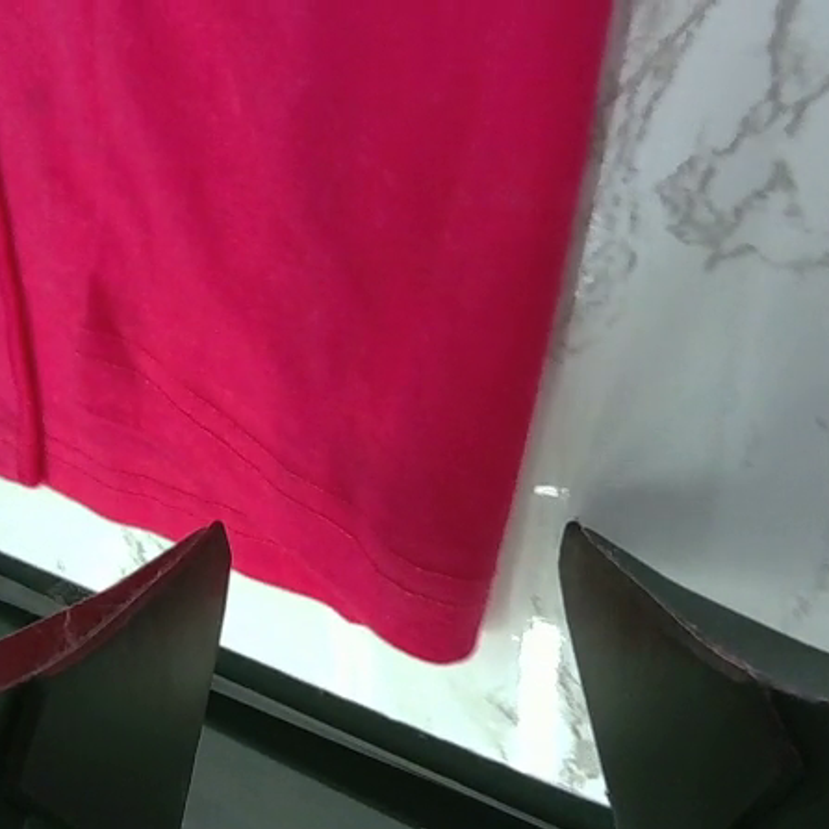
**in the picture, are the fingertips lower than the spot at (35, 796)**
no

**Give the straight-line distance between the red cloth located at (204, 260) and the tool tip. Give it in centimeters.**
~8.3 cm

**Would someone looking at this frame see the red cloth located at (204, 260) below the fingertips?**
no

